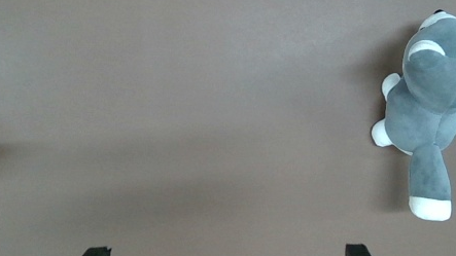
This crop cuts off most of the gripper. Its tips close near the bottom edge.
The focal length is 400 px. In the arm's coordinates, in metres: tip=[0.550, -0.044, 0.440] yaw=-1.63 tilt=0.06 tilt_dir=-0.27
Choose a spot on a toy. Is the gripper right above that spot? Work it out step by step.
Toy: pixel (454, 62)
Going straight down, the gripper lands at: (241, 130)
Offset right in the picture ≈ 0.252 m
Offset up in the picture ≈ 0.092 m
Picture right, in the arm's axes = (cos(yaw), sin(yaw)) = (cos(-1.63), sin(-1.63)) = (-0.059, -0.998)
Picture up, in the arm's axes = (-sin(yaw), cos(yaw)) = (0.998, -0.059)
Move = offset right × picture right + offset up × picture up = 0.252 × (-0.059, -0.998) + 0.092 × (0.998, -0.059) = (0.077, -0.257) m
Target = tip + move = (0.550, -0.044) + (0.077, -0.257) = (0.627, -0.301) m
Length of the move = √(0.077² + (-0.257)²) = 0.268 m
Lined up (within 0.02 m)? 0.268 ≥ 0.02, so no
